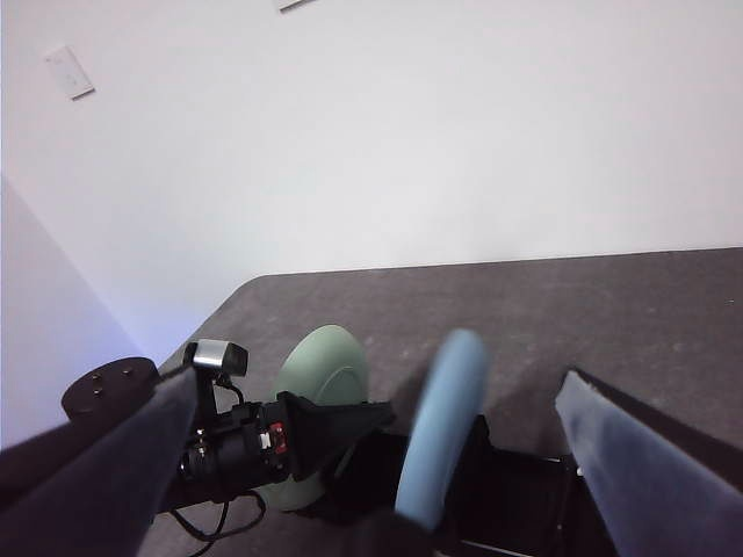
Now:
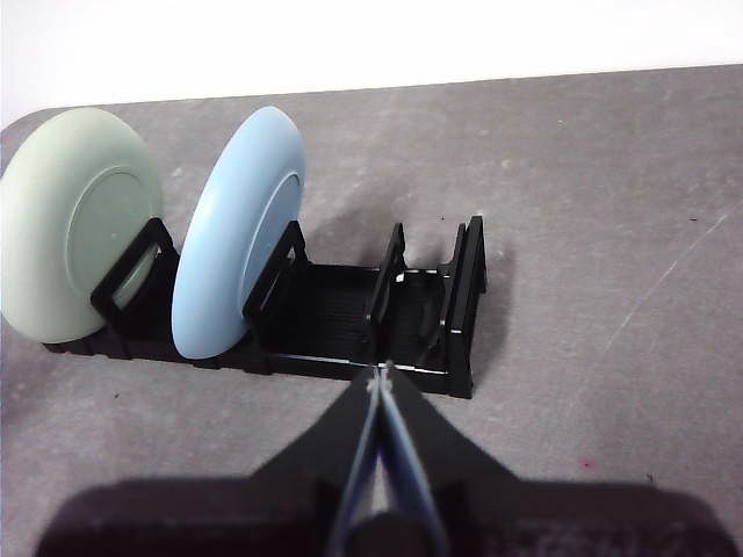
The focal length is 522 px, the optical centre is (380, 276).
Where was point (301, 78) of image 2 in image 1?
[469, 252]
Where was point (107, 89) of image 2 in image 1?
[310, 263]
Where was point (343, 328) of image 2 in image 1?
[528, 520]
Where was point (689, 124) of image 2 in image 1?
out of view
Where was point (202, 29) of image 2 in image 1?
[389, 219]
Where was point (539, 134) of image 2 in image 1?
[710, 314]
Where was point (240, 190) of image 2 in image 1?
[451, 420]
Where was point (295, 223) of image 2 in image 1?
[481, 417]
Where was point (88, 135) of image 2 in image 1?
[329, 354]
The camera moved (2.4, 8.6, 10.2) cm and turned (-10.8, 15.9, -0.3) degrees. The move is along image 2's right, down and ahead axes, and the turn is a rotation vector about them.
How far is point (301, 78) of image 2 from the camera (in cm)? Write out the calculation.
Match in image 1: (469, 252)
Lens distortion: small
Corrected for the turn = (469, 252) rotated by (10.8, -15.9, 0.3) degrees = (323, 151)
Disparity in y = 151 - 78 = 73 px
Pixels from centre = 151 - 276 = -125 px
Depth = (focal length × move down - pixels from centre × move ahead) / disparity = (522 × 8.6 - (-125) × 10.2) / 73 = (4489.2 - (-1275)) / 73 = 5764.2 / 73 = 79.0 cm
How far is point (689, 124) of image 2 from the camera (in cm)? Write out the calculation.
Match in image 1: out of view, so can't triangulate
Depth by eye ≈ 57.4 cm
